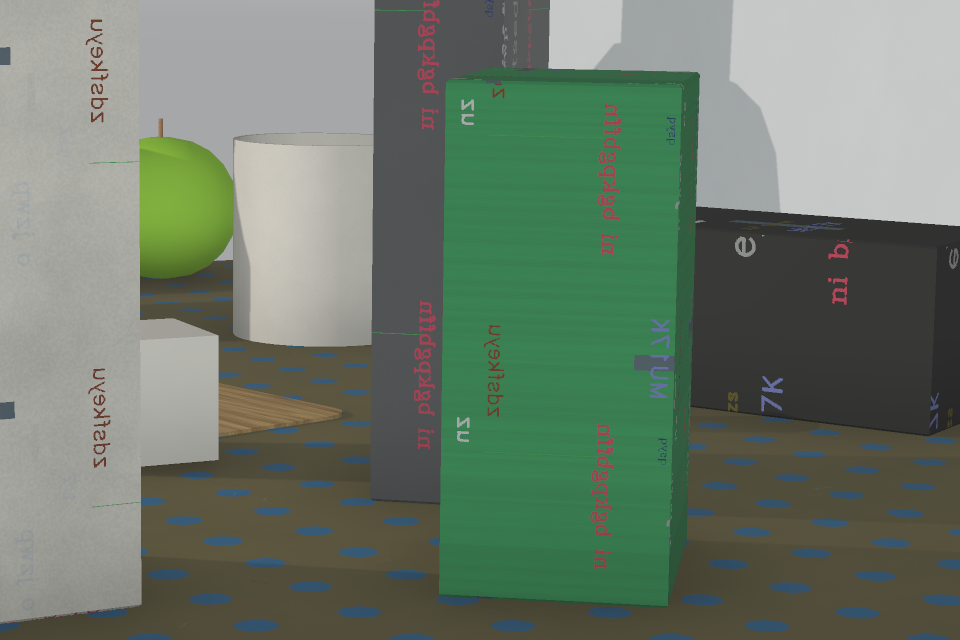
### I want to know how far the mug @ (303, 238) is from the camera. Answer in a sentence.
It's roughly 109.4 centimeters from the lens.

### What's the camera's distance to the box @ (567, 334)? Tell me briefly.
Around 65.7 centimeters.

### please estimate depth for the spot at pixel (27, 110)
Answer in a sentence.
The camera is 62.3 centimeters from the spot at pixel (27, 110).

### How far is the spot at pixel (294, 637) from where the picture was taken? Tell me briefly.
63.0 centimeters or so.

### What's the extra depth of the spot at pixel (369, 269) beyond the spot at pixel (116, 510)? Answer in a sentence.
I'd say 45.3 centimeters.

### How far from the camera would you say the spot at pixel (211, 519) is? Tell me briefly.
Around 76.1 centimeters.

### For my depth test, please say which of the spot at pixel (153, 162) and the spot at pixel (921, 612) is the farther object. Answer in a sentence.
I'd go with the spot at pixel (153, 162).

